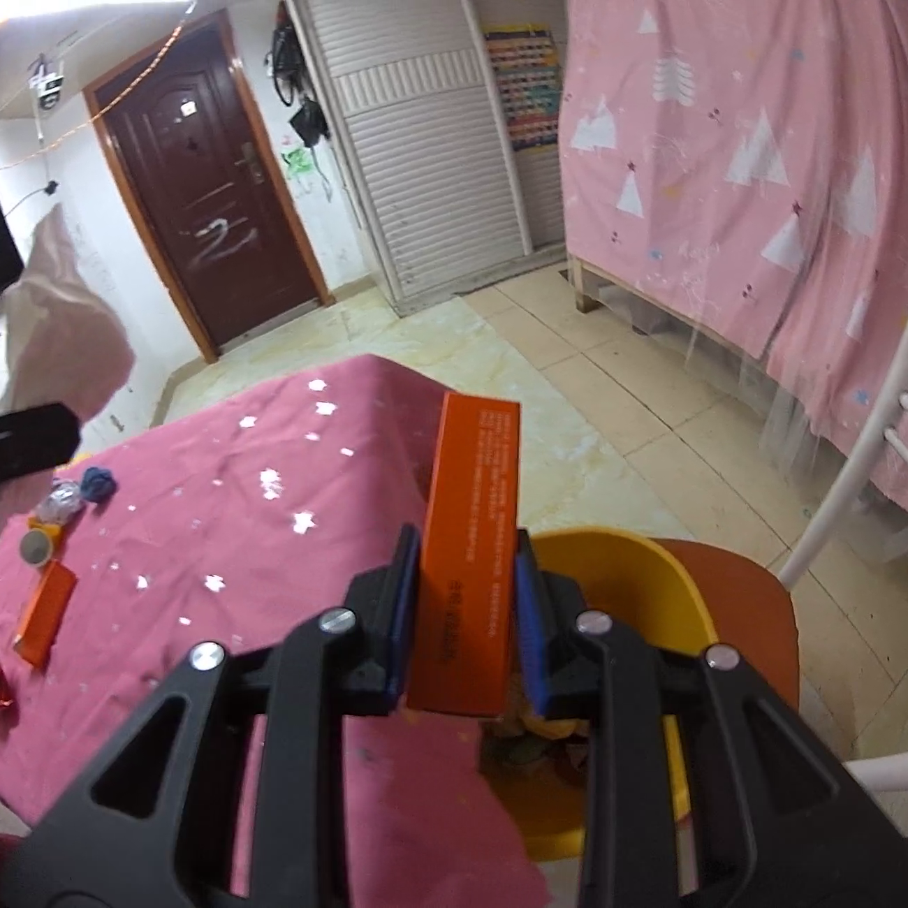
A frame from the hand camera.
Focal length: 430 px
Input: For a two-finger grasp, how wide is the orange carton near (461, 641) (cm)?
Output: 2.3cm
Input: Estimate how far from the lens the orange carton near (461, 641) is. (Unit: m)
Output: 0.092m
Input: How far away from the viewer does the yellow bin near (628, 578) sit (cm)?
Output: 31.0cm
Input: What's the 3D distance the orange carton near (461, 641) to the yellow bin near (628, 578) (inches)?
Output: 10.3in
